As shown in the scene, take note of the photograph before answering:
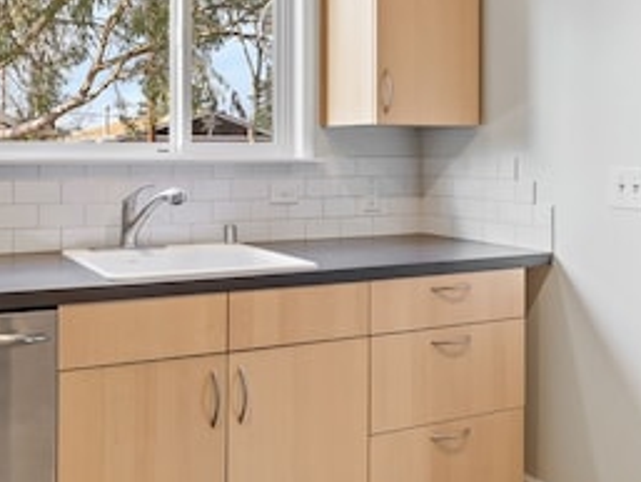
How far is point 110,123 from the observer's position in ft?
8.56

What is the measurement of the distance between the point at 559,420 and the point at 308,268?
3.48 feet

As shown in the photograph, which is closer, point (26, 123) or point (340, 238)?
point (26, 123)

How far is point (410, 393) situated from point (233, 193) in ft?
2.94

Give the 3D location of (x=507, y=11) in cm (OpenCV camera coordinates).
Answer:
(64, -81, 282)

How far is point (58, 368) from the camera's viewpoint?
1.85 meters

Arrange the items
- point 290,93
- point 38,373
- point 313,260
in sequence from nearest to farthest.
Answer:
point 38,373
point 313,260
point 290,93

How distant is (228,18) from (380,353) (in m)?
1.32

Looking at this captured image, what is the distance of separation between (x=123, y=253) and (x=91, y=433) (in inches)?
26.6

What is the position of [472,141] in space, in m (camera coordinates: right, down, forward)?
(0.54, -0.37, 2.99)

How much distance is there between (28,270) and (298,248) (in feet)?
3.24

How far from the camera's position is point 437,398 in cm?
252

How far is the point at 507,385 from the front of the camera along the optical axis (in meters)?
2.68

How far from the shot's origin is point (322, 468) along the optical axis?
2.31 metres

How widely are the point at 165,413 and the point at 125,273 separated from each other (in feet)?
1.23

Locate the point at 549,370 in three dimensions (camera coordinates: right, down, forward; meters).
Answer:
(0.72, 0.41, 2.78)

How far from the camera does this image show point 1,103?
239 centimetres

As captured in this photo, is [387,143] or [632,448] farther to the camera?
[387,143]

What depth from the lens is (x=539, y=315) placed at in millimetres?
2791

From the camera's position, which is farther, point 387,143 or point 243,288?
point 387,143

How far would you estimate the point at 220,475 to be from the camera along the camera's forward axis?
6.99ft

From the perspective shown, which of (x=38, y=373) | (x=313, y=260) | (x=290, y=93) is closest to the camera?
(x=38, y=373)

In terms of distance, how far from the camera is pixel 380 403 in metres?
2.40
